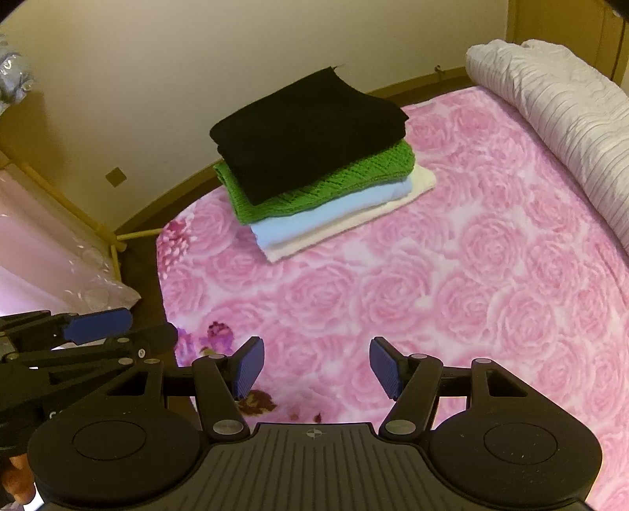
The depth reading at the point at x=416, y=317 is 39.8 cm.
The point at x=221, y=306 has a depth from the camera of 44.8 cm.
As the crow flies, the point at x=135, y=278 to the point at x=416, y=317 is 126.0 cm.
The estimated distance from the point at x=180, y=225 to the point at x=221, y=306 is 21.5 cm.
